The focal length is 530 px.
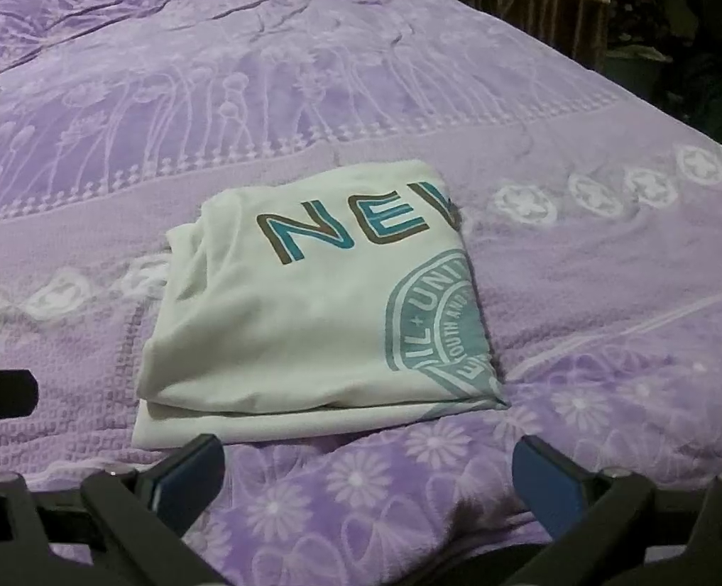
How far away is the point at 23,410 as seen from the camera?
0.814 feet

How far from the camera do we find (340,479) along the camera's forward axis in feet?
0.950

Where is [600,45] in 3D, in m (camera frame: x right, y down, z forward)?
(0.781, -0.834, 1.493)

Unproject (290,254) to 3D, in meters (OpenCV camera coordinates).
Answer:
(-0.055, -0.030, 0.409)

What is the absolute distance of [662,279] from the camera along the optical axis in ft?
1.440

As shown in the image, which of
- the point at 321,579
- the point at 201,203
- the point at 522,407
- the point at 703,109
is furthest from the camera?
the point at 703,109

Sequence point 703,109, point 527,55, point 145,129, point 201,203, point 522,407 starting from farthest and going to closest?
point 703,109, point 527,55, point 145,129, point 201,203, point 522,407

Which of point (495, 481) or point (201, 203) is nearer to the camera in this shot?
point (495, 481)

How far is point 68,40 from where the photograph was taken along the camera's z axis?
1.220m

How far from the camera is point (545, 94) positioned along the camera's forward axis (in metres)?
0.745

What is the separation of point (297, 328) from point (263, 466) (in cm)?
9.6

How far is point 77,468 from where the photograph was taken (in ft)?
0.958

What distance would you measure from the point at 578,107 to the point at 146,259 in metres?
0.629

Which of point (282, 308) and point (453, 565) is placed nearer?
point (453, 565)

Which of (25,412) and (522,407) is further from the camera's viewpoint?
(522,407)

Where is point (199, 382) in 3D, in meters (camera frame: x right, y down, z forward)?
(-0.105, 0.057, 0.328)

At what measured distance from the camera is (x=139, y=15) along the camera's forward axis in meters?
1.307

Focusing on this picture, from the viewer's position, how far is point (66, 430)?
0.315m

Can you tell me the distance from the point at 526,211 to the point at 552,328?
159 millimetres

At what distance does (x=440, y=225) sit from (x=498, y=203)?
0.099 metres

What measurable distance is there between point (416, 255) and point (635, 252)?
0.228 m

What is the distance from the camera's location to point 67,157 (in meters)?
0.634

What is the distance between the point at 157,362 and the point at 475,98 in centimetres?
59.7
